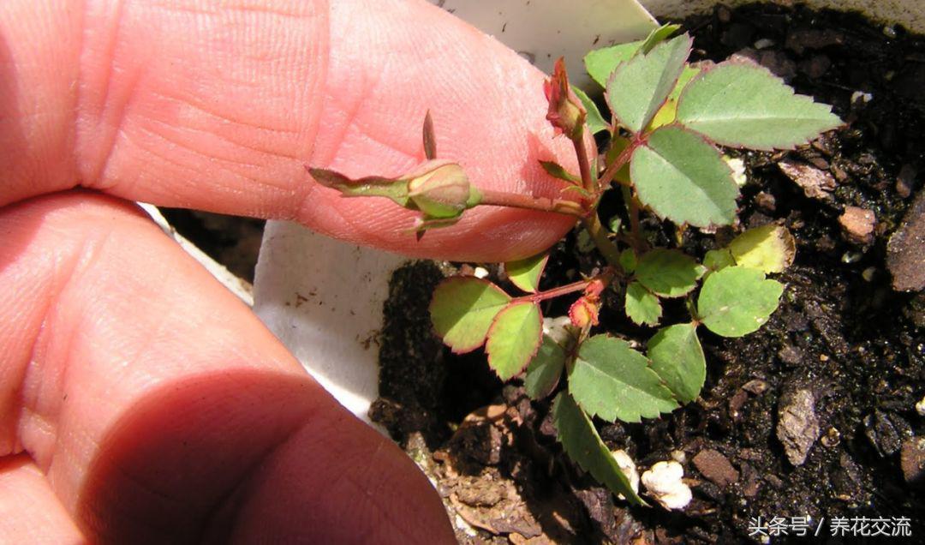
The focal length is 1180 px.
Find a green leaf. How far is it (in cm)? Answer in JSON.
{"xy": [752, 109], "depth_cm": 10.1}
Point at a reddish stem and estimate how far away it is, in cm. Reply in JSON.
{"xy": [531, 203], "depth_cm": 10.2}
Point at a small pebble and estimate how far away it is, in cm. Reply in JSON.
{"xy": [797, 425], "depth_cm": 11.3}
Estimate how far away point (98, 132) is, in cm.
10.8
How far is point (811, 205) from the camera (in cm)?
11.7
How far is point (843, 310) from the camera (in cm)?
11.5
